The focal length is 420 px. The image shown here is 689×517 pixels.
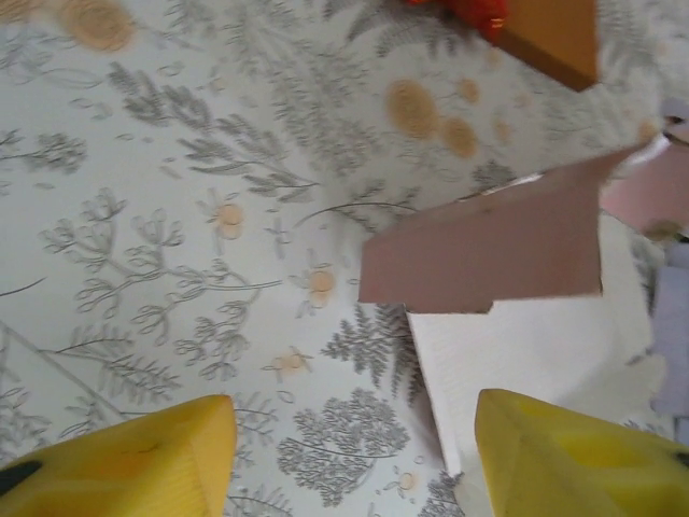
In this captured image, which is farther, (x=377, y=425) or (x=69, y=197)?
(x=377, y=425)

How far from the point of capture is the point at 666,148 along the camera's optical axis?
0.419 feet

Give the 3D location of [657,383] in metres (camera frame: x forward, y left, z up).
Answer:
(0.342, -0.255, -0.103)

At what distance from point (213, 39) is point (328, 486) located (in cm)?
23.6

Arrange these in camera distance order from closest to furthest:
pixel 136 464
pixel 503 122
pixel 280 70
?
1. pixel 136 464
2. pixel 280 70
3. pixel 503 122

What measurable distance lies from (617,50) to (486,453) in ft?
1.51

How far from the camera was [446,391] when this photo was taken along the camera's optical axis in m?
0.26

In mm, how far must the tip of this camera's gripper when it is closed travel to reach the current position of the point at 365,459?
149

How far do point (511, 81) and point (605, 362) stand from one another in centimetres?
23.4

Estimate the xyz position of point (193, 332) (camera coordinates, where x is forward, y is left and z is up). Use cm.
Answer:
(19.2, 7.1, -3.3)

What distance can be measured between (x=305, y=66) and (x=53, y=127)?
0.425ft

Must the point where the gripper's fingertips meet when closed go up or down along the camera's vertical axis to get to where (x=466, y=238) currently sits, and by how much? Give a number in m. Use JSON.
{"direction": "up", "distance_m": 0.042}

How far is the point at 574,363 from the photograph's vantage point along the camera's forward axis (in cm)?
31.4

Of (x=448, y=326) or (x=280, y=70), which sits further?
(x=448, y=326)

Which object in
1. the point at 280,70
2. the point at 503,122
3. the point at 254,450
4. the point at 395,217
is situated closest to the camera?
the point at 254,450

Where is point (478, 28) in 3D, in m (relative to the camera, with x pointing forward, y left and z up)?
(0.287, -0.090, 0.159)

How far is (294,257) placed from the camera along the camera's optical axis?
21.9cm

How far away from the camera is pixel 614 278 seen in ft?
1.15

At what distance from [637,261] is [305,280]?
12.60 inches

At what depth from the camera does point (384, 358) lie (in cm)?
23.7

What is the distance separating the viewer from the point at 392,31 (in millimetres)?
271

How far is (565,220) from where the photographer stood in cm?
12.5

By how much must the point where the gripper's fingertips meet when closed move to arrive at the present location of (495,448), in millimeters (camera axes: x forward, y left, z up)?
(-11, -27, -3)

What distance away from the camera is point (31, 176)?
0.17 meters

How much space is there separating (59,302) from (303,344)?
4.26 inches

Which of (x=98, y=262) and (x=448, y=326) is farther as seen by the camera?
(x=448, y=326)

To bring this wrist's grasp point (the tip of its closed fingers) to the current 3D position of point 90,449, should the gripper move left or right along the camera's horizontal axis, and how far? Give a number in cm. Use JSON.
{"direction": "left", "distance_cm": 4.4}
